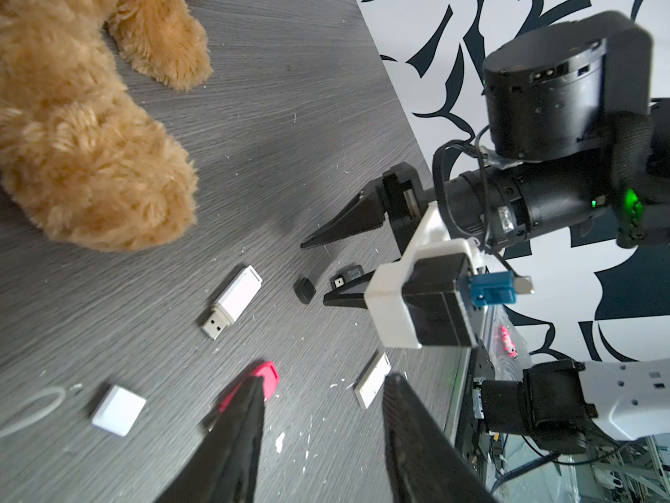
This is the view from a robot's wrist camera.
Cropping slivers off the image's upper edge, which object is lost sooner, the small white cap at pixel [117, 412] or the teddy bear?
=> the teddy bear
In an image editor, if I drag the white usb drive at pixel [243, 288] horizontally until it overlaps the gripper, which direction, right or left, do I drag?
=> right
Suppose the white usb drive stays put and the teddy bear gets nudged away from it. Seen from the camera, does the teddy bear slide right or left?
=> left
Which half of the photo, right or left, would you crop off to keep the teddy bear?
=> right
If someone wrongly assumed the small white cap at pixel [117, 412] and the white usb drive were equally far from the camera, would they underestimate or overestimate how big the small white cap at pixel [117, 412] is compared with the white usb drive?
=> overestimate
First claim: the white usb drive is not nearer the camera than the small white cap at pixel [117, 412]. Second claim: the small white cap at pixel [117, 412] is not nearer the camera than the white usb drive. Which is mistaken, the first claim or the second claim?
=> the second claim
